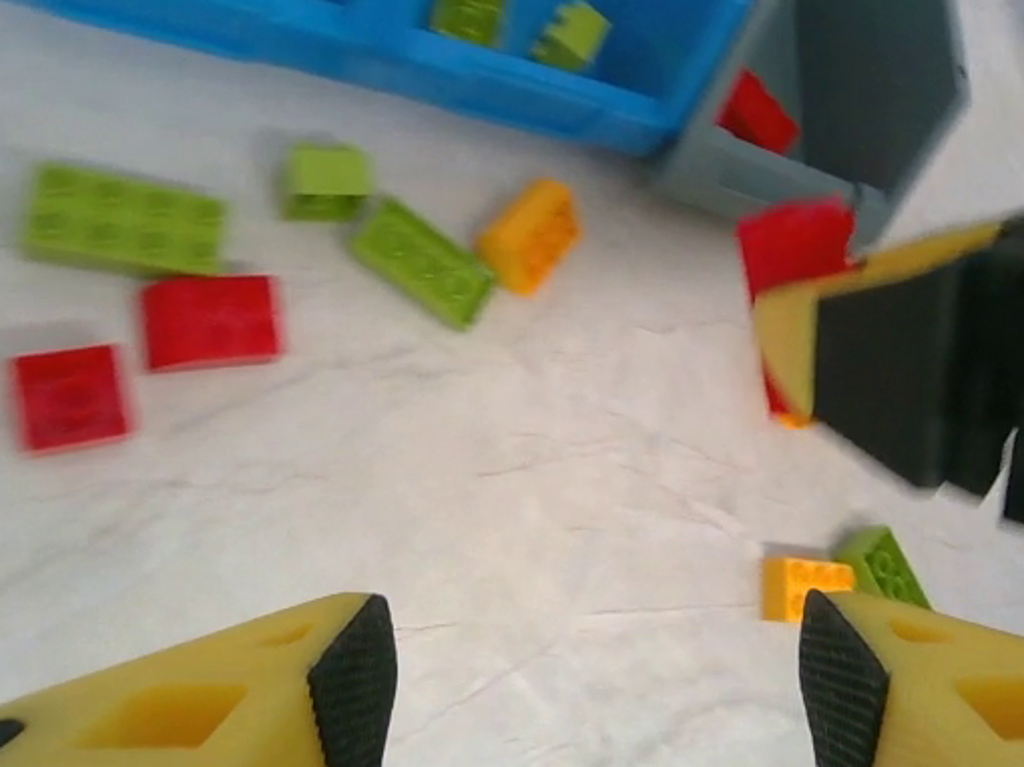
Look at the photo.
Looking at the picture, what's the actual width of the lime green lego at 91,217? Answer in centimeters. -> Around 3.4 cm.
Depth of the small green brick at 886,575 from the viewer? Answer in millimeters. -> Around 436 mm.
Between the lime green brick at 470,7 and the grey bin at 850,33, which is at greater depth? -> The grey bin.
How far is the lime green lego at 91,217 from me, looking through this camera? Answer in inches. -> Around 10.9 in.
